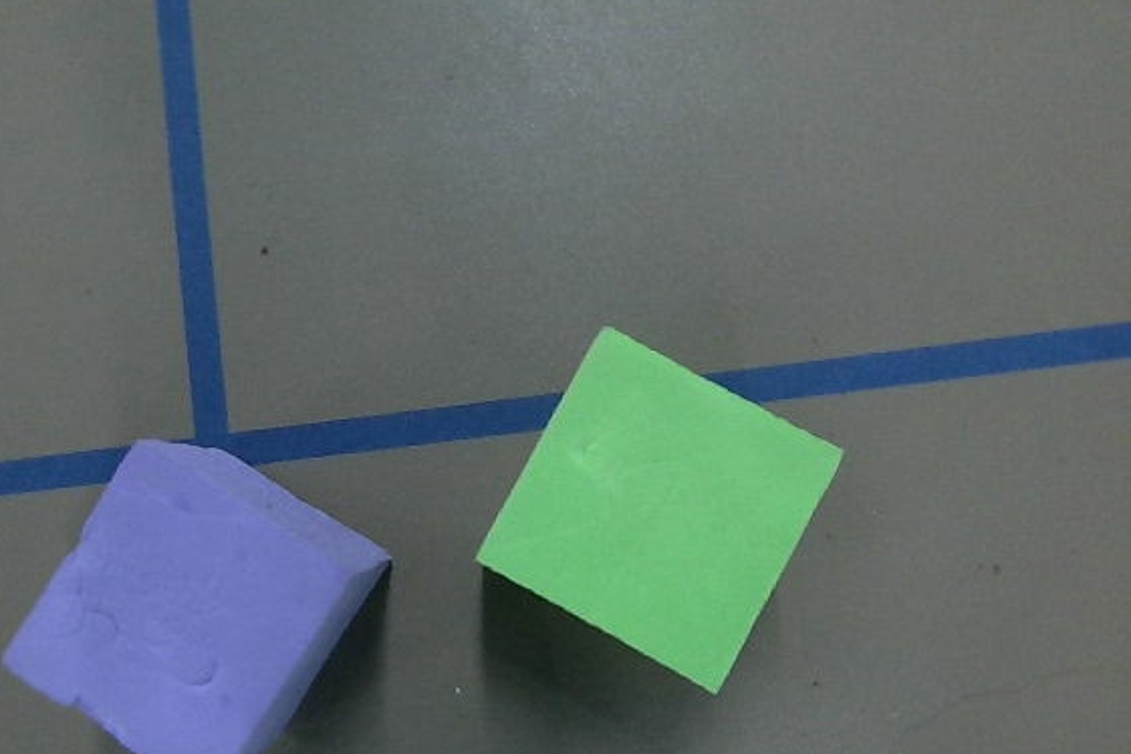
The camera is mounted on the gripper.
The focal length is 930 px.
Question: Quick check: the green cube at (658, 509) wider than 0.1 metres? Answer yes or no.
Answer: no

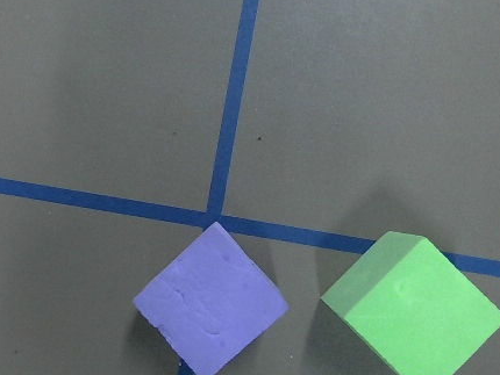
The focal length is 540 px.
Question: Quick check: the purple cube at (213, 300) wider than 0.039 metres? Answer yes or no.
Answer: yes

